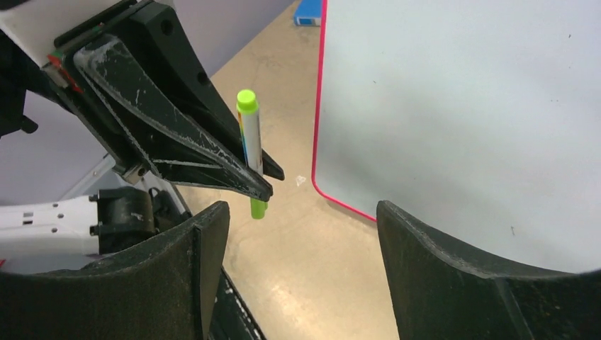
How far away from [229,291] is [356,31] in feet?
1.26

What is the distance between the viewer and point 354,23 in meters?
0.29

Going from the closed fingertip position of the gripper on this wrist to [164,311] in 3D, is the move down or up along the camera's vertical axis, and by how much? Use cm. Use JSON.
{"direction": "down", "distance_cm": 2.1}

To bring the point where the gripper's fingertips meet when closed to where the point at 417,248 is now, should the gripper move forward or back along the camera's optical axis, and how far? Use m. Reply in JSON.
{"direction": "back", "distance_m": 0.053}

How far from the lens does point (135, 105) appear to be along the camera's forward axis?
155 millimetres

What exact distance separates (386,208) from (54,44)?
0.17 meters

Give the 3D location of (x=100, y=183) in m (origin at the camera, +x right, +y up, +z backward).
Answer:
(-0.438, -0.018, -0.650)

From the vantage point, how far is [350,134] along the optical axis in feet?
1.16

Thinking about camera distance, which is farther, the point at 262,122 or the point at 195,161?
the point at 262,122

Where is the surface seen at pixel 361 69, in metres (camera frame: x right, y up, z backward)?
(0.055, 0.107, -0.308)

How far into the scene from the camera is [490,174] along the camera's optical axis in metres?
0.28

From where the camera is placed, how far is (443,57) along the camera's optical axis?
258 mm

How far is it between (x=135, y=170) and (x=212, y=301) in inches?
4.71

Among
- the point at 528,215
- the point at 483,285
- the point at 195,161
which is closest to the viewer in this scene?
the point at 483,285

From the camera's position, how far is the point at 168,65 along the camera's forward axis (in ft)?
0.55

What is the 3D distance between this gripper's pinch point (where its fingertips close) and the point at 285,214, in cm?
32.8

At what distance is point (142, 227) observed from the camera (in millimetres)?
403

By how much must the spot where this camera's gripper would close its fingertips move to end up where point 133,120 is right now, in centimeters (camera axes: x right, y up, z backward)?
(-9.4, 4.5, -1.9)

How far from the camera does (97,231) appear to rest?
375 mm

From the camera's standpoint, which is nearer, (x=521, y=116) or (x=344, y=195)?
(x=521, y=116)

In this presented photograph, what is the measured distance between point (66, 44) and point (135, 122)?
0.05 metres

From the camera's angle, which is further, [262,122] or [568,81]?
[262,122]

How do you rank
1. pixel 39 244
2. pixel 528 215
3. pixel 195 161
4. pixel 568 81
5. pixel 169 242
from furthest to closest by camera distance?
1. pixel 39 244
2. pixel 528 215
3. pixel 568 81
4. pixel 195 161
5. pixel 169 242

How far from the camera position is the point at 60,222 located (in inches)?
14.32

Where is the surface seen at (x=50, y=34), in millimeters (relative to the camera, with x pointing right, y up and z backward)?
(-118, 65, -140)

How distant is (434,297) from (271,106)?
20.39 inches

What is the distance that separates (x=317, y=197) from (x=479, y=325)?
40.3 cm
